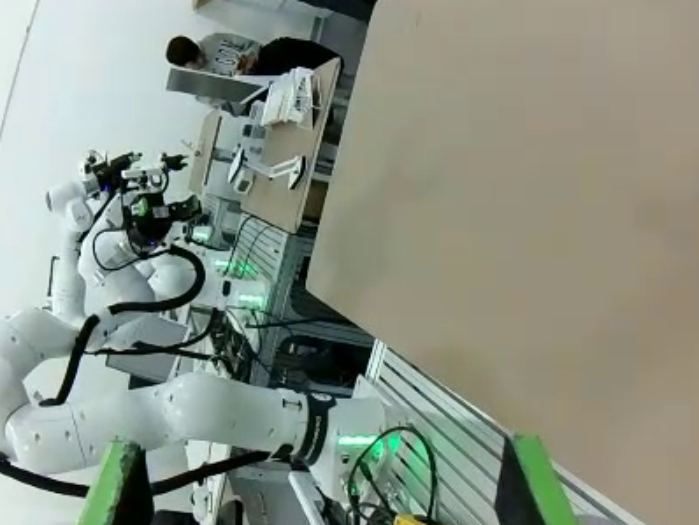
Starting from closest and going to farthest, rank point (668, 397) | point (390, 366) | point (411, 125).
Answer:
point (668, 397)
point (411, 125)
point (390, 366)

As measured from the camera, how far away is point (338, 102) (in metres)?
2.060

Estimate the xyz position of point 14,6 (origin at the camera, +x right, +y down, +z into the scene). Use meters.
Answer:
(-2.218, -1.742, 3.617)

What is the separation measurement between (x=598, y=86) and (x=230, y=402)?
718 mm

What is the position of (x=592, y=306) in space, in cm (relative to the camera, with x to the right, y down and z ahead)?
(20.0, 3.5, 49.7)

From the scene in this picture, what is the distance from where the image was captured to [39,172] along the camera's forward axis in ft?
12.871

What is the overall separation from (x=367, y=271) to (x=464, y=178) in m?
0.278

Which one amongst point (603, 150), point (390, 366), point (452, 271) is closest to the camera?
point (603, 150)

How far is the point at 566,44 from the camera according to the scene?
59.6 centimetres

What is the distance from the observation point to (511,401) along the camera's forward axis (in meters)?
0.571

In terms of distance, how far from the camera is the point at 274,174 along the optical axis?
90.24 inches

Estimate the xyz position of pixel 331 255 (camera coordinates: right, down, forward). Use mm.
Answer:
(-33, -13, 1148)

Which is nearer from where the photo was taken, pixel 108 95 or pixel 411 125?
pixel 411 125

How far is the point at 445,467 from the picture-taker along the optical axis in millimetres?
912

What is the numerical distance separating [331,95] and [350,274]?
3.703 ft

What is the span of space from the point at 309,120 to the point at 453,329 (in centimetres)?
156.3

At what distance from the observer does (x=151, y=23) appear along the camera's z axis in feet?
13.196

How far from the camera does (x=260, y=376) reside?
2231 millimetres

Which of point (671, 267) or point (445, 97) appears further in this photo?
point (445, 97)

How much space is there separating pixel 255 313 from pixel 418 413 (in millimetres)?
1265

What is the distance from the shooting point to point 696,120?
1.383 feet

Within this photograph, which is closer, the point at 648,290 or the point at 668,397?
the point at 668,397

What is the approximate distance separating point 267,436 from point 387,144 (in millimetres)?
513
